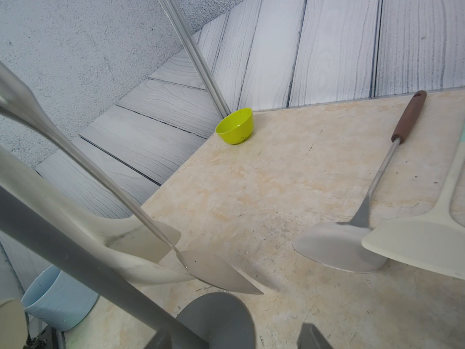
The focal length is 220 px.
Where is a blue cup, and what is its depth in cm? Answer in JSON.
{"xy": [58, 300], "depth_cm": 39.6}
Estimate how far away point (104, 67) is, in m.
0.594
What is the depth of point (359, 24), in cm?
42.4
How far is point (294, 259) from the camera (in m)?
0.300
